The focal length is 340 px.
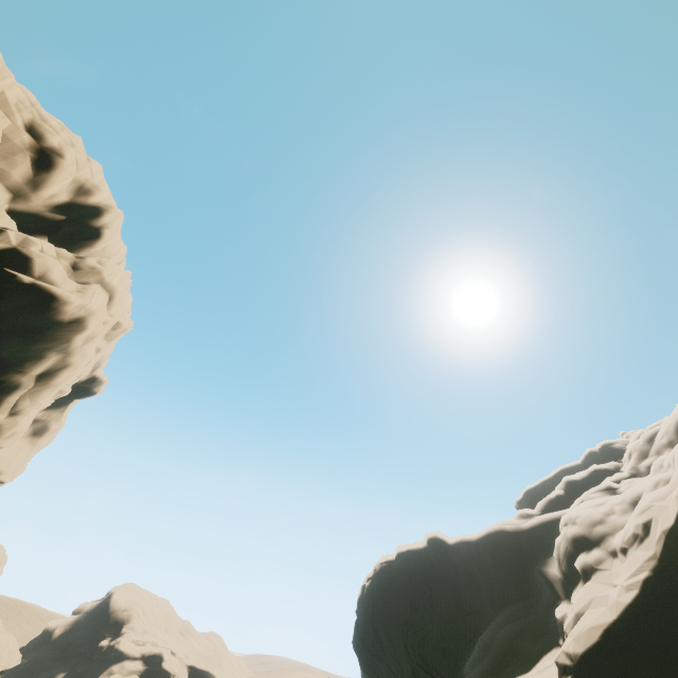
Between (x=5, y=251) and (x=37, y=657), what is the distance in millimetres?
87302

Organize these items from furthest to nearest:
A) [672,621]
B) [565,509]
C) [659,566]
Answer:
[565,509] > [659,566] > [672,621]

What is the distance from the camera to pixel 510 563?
29.8m

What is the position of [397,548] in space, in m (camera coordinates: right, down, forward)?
(6.86, 24.40, 39.53)

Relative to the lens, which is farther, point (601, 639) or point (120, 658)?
point (120, 658)

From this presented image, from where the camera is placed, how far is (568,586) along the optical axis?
23188 mm

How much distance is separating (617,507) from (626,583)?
29.6 feet

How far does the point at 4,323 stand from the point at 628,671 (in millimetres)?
37135

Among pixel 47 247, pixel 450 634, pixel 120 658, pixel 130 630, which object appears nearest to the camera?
pixel 47 247

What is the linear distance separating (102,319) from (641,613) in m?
36.6

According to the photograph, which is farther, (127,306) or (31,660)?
(31,660)

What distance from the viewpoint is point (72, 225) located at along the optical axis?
26.2 metres

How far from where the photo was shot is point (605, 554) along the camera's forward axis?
847 inches

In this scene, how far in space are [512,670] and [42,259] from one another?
37845 millimetres

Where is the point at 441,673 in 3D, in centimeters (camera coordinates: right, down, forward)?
(893, 2919, 2961)

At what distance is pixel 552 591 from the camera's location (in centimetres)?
2403

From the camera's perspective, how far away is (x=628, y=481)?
3036 centimetres

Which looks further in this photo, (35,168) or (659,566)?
(35,168)

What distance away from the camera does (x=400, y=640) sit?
108 feet

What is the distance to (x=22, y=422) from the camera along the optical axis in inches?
1038

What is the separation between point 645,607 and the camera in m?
16.1

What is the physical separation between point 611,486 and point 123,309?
46.9 metres

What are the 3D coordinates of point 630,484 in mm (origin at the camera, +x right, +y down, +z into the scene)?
(25344, 12649, 29438)
